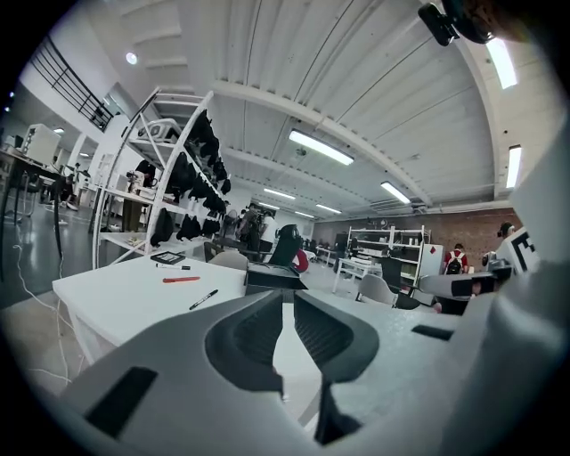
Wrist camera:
Measure point (313, 150) to point (332, 116), straight line. (in m) Digits only. 0.94
Give me the direct distance from point (408, 277) to point (189, 149). (in m) Digits only. 4.85
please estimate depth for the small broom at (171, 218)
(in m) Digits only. Not found
Depth to the pen at (182, 279), please. (in m) Digits only. 0.38
